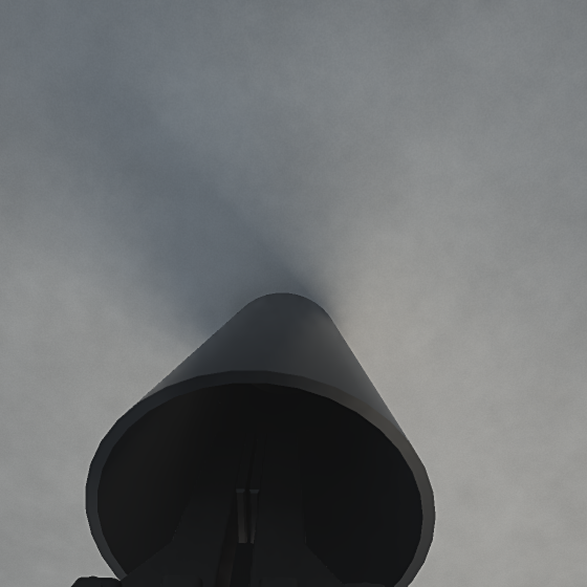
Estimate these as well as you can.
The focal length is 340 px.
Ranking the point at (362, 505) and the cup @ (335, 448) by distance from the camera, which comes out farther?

cup @ (335, 448)

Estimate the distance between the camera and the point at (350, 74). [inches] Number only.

5.7

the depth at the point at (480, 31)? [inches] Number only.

5.5

